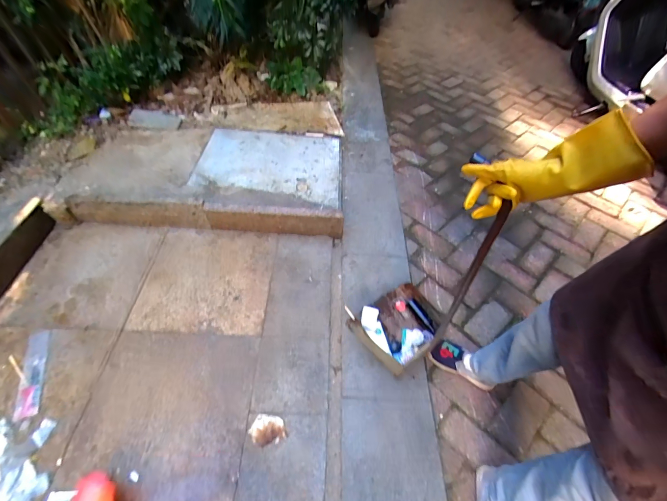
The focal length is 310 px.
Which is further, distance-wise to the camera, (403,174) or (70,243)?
(403,174)

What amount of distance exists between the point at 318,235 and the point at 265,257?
10.67 inches

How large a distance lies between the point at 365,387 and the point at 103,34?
2.585 metres

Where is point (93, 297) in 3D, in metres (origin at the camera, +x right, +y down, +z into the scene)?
(-0.925, 0.181, 1.187)

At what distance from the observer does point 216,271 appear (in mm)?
1298

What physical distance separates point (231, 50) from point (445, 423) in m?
2.614

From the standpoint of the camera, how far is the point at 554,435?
98.7cm

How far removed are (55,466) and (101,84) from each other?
201.1 centimetres

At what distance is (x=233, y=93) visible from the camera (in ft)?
7.075

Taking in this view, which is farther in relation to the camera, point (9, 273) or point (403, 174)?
point (403, 174)

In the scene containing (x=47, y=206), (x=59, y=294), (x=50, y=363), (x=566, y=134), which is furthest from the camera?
(x=566, y=134)

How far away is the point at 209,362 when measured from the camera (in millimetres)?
1081

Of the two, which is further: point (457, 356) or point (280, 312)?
point (280, 312)

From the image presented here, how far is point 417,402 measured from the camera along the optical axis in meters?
1.031

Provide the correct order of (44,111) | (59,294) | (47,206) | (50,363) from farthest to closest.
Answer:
(44,111) → (47,206) → (59,294) → (50,363)

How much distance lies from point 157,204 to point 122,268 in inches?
11.97

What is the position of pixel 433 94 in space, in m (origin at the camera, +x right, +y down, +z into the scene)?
(0.806, -1.252, 2.473)

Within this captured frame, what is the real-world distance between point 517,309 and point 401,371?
2.188 ft

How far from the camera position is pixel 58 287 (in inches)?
47.91

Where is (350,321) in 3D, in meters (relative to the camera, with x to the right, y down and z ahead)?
(0.060, 0.243, 1.056)

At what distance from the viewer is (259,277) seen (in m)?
1.279

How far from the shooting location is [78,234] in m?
1.389

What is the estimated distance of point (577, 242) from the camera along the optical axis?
1.560m
